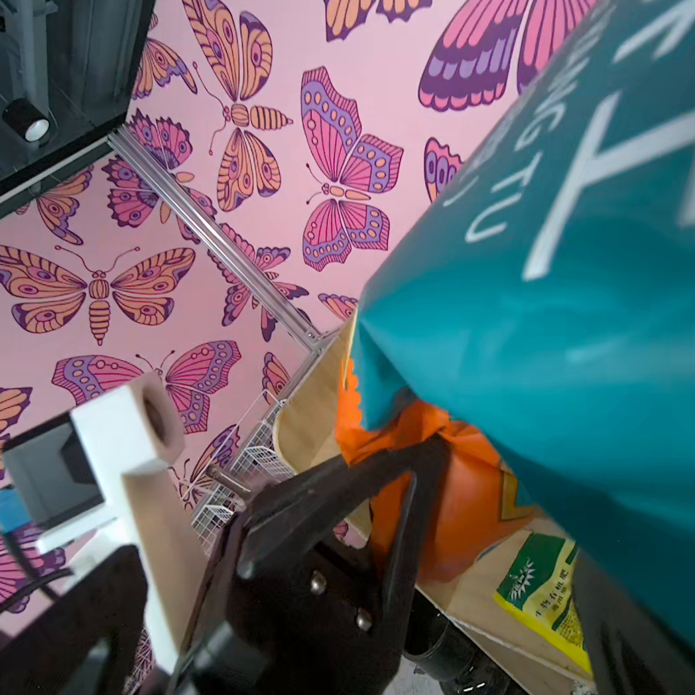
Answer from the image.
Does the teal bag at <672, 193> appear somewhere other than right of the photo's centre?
no
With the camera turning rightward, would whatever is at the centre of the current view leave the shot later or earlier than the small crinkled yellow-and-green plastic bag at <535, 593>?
earlier
